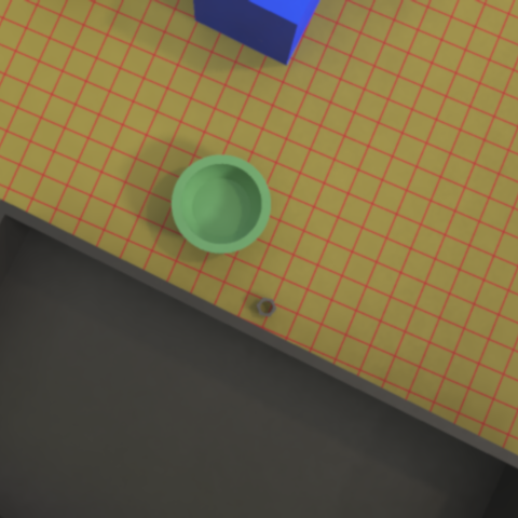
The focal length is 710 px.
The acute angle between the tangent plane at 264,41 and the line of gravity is 0 deg.
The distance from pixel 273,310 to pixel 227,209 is 6.1 cm.
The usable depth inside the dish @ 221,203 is 1.3 cm.
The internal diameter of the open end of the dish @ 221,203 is 4.3 cm.
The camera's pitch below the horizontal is 85 deg.
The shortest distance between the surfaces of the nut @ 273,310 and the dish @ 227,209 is 3.0 cm.
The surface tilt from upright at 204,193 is 89 deg.
